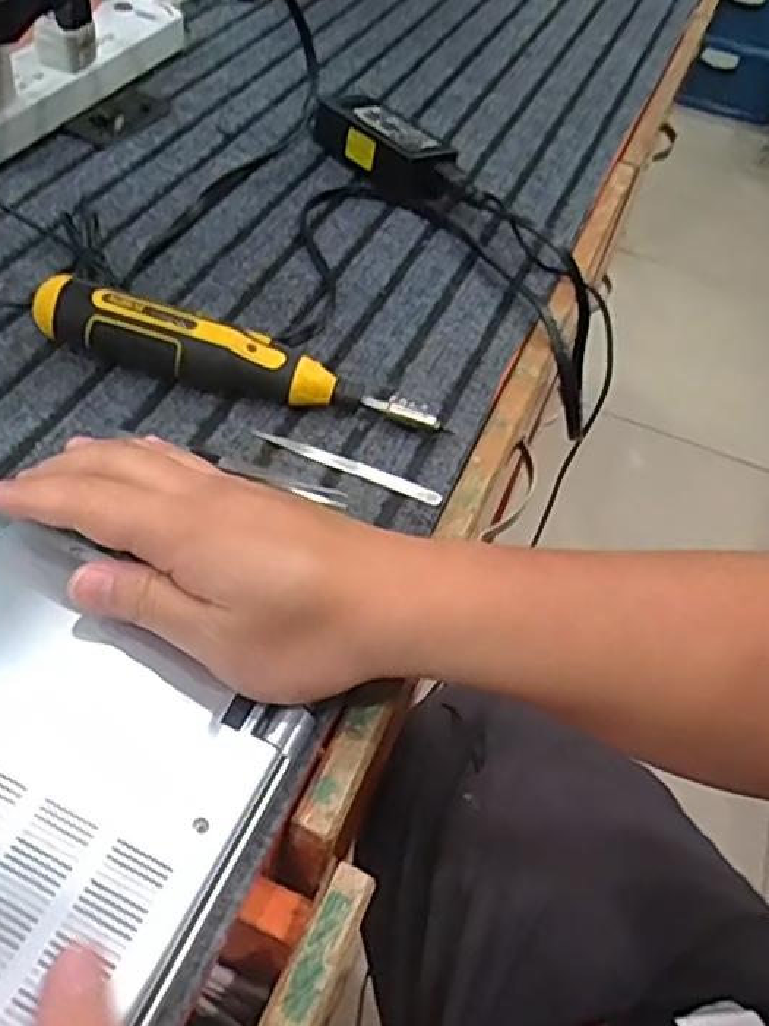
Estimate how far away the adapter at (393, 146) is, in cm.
60.9
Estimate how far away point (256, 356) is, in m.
0.431
